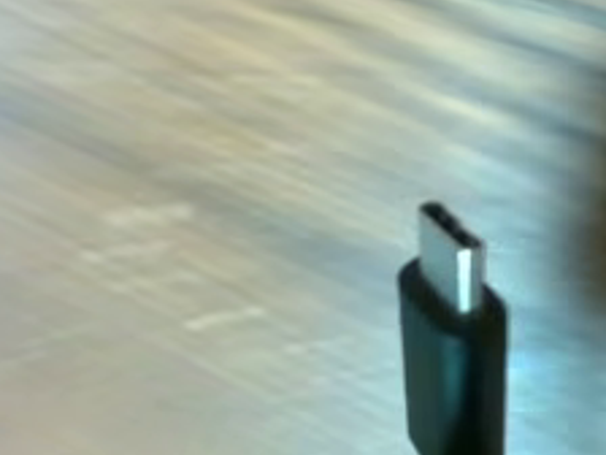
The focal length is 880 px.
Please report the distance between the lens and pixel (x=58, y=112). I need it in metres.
0.120
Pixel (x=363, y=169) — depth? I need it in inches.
4.0
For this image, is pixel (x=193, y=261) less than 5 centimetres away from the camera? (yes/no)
no
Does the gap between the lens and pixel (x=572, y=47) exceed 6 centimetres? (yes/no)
yes
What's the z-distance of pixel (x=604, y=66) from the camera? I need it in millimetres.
81
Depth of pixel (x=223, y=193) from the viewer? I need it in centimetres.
11.3
